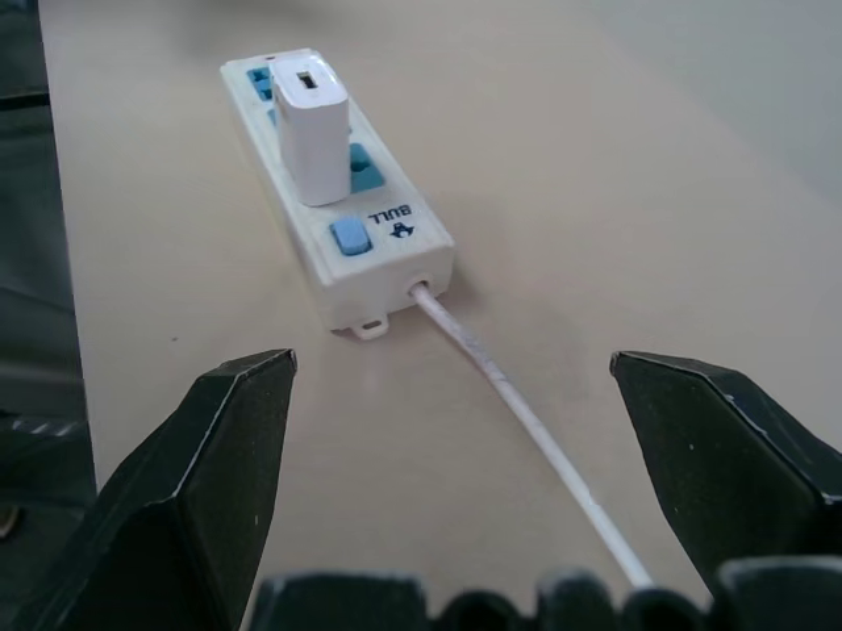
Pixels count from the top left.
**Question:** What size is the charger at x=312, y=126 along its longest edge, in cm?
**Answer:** ~6.0 centimetres

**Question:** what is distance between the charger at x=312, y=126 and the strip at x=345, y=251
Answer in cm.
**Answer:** ~4.7 centimetres

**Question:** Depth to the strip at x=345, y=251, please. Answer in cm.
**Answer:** ~19.9 centimetres

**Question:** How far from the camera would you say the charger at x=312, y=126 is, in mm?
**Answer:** ~188 millimetres

